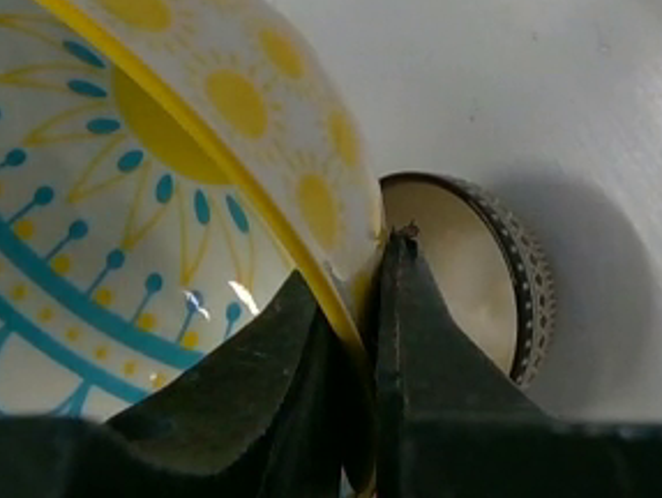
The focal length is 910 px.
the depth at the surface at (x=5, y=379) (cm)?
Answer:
~18.1 cm.
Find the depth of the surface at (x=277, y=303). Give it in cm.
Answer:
~11.2 cm.
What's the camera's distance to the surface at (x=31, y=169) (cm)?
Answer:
~18.0 cm.
